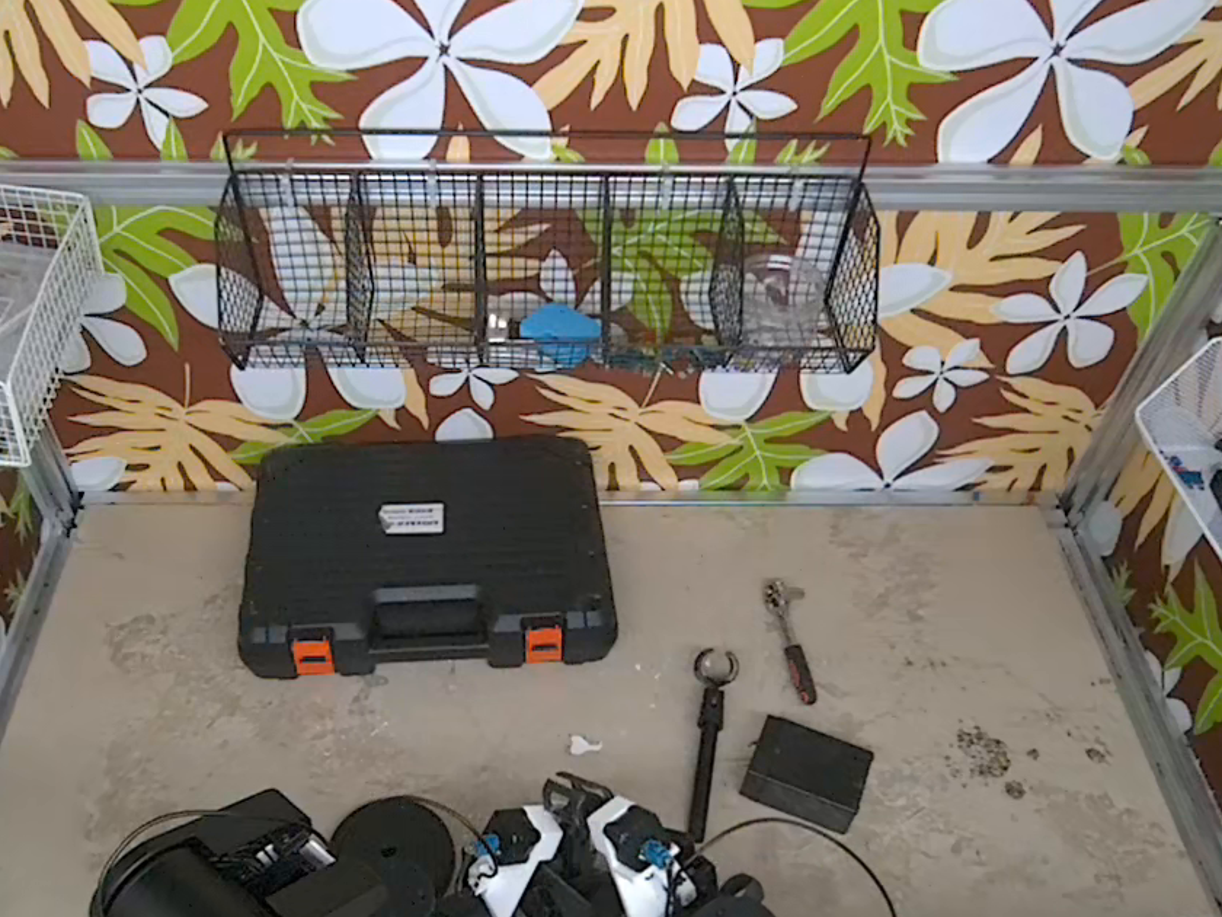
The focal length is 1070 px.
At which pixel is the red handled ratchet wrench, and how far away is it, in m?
(776, 593), 1.120 m
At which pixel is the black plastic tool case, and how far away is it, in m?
(358, 552), 1.087 m
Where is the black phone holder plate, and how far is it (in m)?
(812, 776), 0.960 m
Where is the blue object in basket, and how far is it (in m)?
(565, 335), 0.965 m
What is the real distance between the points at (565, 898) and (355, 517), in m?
0.517
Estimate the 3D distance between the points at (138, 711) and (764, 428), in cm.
73.7
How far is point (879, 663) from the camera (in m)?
1.095
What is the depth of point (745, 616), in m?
1.119
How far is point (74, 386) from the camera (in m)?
1.150
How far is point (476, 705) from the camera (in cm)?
106.4
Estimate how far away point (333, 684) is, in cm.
106.8
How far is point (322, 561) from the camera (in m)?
1.081
